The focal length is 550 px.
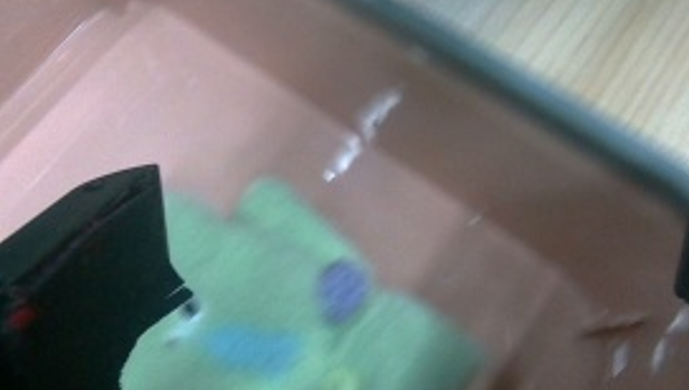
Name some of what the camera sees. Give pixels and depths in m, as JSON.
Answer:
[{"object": "green glove", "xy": [305, 363], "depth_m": 0.152}]

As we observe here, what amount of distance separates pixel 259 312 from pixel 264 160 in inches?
3.08

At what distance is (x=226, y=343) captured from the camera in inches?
5.93

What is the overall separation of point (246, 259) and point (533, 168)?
0.08m

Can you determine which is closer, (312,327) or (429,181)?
(312,327)

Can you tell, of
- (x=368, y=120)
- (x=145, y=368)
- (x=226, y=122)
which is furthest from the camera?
(x=226, y=122)

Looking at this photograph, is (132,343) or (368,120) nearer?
(132,343)

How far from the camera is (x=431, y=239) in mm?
197

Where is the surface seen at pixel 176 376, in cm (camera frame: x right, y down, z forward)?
(-4.4, 4.8, 14.9)

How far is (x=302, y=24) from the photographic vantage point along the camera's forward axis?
0.16 m

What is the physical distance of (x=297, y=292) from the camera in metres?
0.15

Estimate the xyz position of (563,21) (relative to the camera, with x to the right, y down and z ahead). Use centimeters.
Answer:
(8.9, -7.1, 21.6)

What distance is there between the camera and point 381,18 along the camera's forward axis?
129 millimetres

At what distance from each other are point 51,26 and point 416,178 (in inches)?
6.61

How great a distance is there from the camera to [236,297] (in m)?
0.15

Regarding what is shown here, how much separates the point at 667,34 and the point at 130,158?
220 millimetres

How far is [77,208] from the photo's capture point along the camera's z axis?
75 millimetres

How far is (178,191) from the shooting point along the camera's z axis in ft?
0.71
